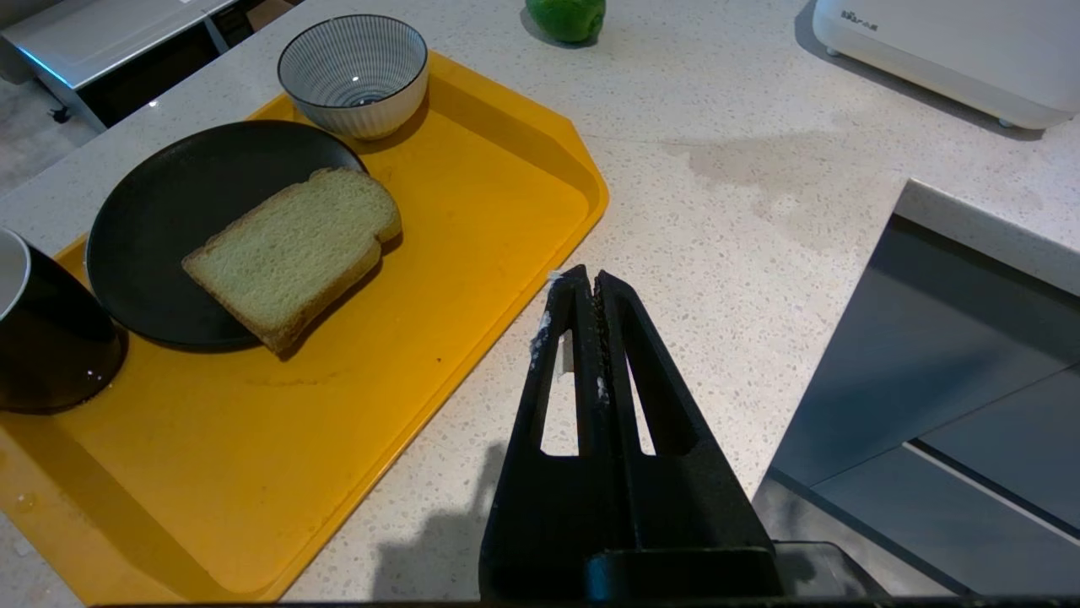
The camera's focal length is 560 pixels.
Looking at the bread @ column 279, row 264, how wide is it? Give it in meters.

0.132 meters

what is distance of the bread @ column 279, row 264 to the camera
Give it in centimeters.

36.6 centimeters

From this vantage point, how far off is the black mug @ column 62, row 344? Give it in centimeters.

31.9 centimeters

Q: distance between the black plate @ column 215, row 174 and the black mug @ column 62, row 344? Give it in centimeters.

17.3 centimeters

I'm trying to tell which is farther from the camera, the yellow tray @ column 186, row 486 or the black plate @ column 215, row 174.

the black plate

